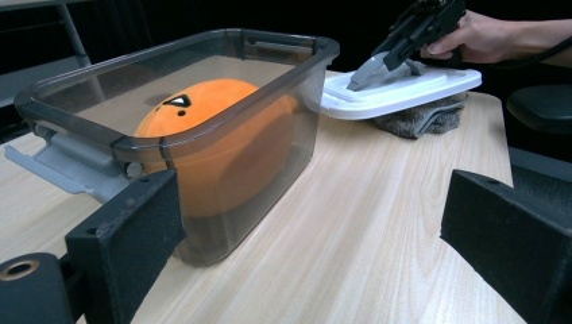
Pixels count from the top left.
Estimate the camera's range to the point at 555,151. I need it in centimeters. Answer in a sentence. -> The point at 555,151 lies at roughly 120.2 cm from the camera.
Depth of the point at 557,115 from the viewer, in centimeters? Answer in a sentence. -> Measured from the camera, the point at 557,115 is 31.3 cm away.
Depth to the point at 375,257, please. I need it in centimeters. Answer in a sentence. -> The depth at the point at 375,257 is 23.9 cm.
